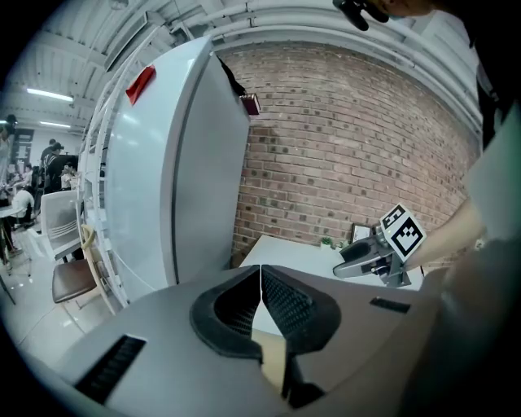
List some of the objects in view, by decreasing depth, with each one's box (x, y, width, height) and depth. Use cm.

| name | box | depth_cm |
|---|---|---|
| small green potted plant | [321, 236, 12, 13] | 68.4 |
| picture frame | [350, 222, 21, 22] | 66.8 |

